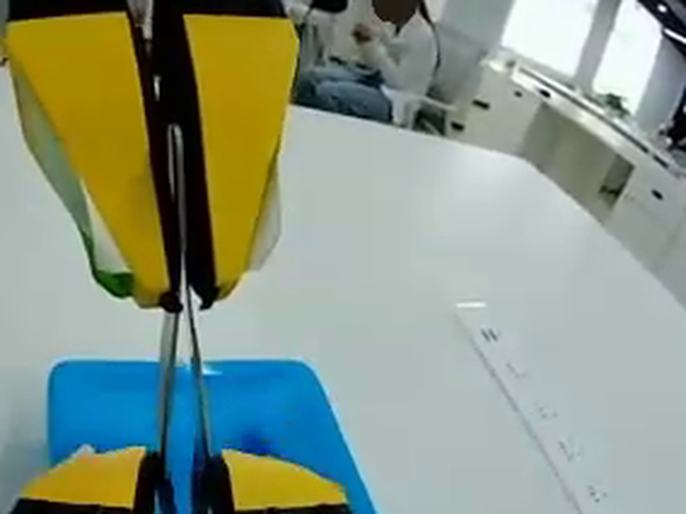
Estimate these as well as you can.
| the surface at (x=259, y=290) depth from viewpoint | 37 cm. |
| the surface at (x=245, y=247) observed depth | 9 cm. |
| farthest of the surface at (x=204, y=220) and the surface at (x=619, y=165) | The surface at (x=619, y=165). |
